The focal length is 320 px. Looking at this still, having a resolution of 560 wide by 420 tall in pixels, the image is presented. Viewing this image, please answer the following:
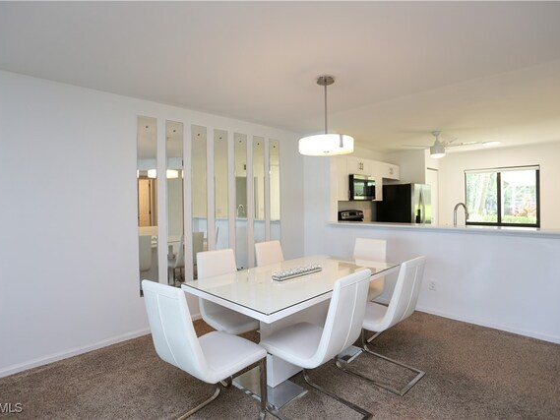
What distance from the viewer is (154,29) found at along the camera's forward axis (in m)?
1.88

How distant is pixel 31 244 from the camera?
98.4 inches

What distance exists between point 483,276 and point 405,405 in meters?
1.98

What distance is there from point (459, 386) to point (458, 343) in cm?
76

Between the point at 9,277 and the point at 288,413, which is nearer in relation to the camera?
the point at 288,413

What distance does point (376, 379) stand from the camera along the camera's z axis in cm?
234

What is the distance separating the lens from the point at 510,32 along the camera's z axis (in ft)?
6.66

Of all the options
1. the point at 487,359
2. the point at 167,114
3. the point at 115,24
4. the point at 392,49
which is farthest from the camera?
the point at 167,114

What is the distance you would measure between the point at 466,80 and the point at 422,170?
3729 mm

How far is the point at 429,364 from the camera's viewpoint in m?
2.54

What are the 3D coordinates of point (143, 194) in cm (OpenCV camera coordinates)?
(-140, -16, 317)

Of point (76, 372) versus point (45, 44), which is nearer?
point (45, 44)

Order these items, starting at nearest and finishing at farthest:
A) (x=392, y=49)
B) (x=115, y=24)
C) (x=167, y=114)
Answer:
1. (x=115, y=24)
2. (x=392, y=49)
3. (x=167, y=114)

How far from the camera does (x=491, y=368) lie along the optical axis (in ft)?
8.14

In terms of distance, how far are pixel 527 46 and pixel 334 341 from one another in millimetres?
2349

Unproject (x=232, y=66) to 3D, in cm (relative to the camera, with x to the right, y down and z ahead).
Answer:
(-37, -111, 242)

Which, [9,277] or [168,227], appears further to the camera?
[168,227]

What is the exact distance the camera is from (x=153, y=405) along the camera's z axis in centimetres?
203

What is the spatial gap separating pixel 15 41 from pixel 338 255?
403 cm

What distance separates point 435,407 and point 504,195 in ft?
19.0

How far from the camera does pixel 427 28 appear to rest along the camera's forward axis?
1.95 m

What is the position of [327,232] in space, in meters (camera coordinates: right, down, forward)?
(0.70, 0.34, 4.75)

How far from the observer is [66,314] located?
267 centimetres
